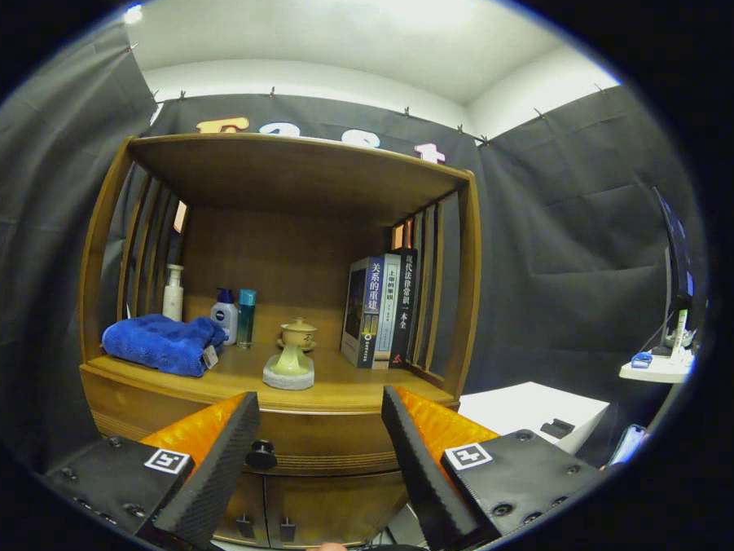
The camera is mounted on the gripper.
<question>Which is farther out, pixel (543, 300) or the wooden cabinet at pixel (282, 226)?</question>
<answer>pixel (543, 300)</answer>
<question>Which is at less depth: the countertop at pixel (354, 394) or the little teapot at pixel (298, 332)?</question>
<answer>countertop</answer>
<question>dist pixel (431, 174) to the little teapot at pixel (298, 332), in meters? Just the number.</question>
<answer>0.452</answer>
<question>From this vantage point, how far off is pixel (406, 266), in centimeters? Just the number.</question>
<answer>54.0</answer>
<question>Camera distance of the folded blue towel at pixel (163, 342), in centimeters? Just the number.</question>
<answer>28.7</answer>
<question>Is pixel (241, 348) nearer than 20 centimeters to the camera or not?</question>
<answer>No</answer>
